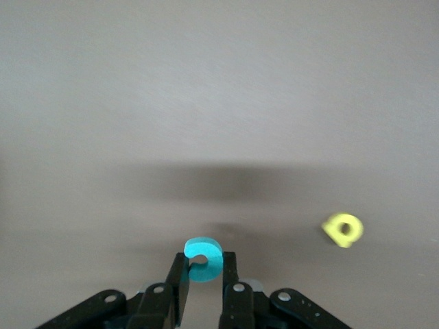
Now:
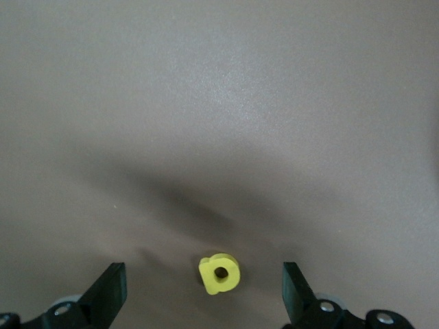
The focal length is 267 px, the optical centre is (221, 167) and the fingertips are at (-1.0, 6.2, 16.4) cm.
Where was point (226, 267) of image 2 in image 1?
[348, 222]
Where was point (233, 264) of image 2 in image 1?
[353, 218]
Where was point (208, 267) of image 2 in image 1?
[333, 225]
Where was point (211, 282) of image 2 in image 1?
[339, 236]
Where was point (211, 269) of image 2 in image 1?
[336, 226]
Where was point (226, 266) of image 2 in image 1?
[348, 221]
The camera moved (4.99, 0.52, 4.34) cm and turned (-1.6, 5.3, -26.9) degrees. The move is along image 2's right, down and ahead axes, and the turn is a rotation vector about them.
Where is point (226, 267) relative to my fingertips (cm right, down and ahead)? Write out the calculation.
In image 1: (348, 222)
Lens distortion: small
Without the rotation = (348, 222) rotated by (1.6, -5.3, 26.9) degrees = (284, 257)
Shift in x = 284 - 226 = 58 px
Pixels from centre = 284 - 221 = 63 px
Depth = (focal length * move right - pixels from centre * move ahead) / shift = (267 * 4.99 - 63 * 4.34) / 58 = (1332.33 - 273.42) / 58 = 1058.91 / 58 = 18.3 cm
Right of the camera = (x - centre x) * depth / focal length = (226 - 221) * 18.3 / 267 = 0.3 cm
Down from the camera = (y - centre y) * depth / focal length = (267 - 167) * 18.3 / 267 = 6.9 cm
Offset = (right, down, depth) - fingertips = (0.3, 6.9, 18.3) - (-1.0, 6.2, 16.4) = (1.3, 0.7, 1.9) cm
If I closed now, would that point be between the fingertips? no
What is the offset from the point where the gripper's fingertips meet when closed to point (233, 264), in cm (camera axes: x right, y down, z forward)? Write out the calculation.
In image 1: (353, 218)
Lens distortion: small
Without the rotation = (353, 218) rotated by (1.6, -5.3, 26.9) degrees = (290, 255)
Shift in x = 290 - 233 = 57 px
Pixels from centre = 290 - 221 = 69 px
Depth = (focal length * move right - pixels from centre * move ahead) / shift = (267 * 4.99 - 69 * 4.34) / 57 = (1332.33 - 299.46) / 57 = 1032.87 / 57 = 18.1 cm
Right of the camera = (x - centre x) * depth / focal length = (233 - 221) * 18.1 / 267 = 0.8 cm
Down from the camera = (y - centre y) * depth / focal length = (264 - 167) * 18.1 / 267 = 6.6 cm
Offset = (right, down, depth) - fingertips = (0.8, 6.6, 18.1) - (-1.0, 6.2, 16.4) = (1.8, 0.4, 1.7) cm
If I closed now, would that point be between the fingertips? no
